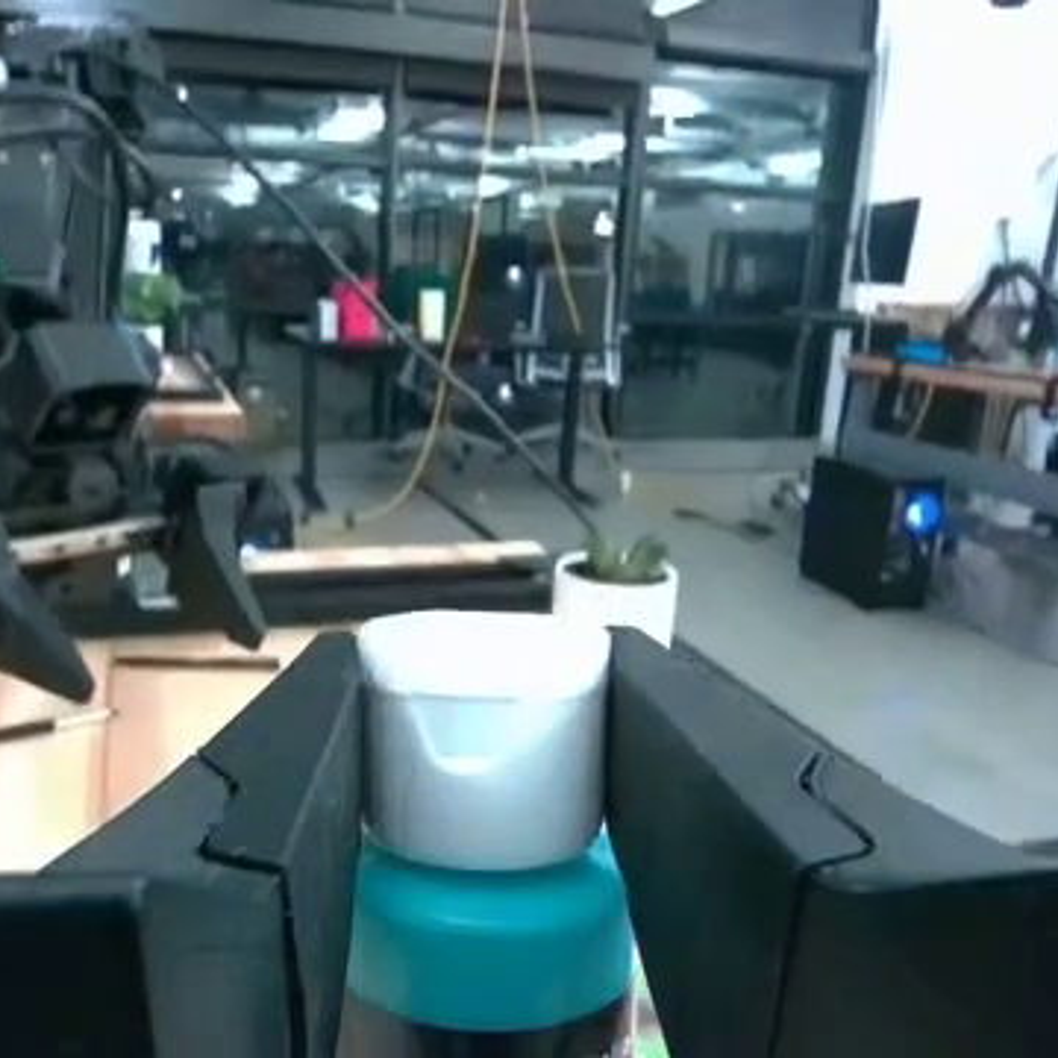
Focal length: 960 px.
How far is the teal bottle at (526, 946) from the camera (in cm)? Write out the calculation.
Real size: about 2.7 cm
Edges: (351, 946), (633, 946)
Size in pixels = 633 - 351 = 282 px
Depth = focal length * real size / size in pixels = 960 * 2.7 / 282 = 9.2 cm
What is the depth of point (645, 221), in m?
5.20
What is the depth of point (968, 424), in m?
3.48
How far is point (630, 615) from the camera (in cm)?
56.7
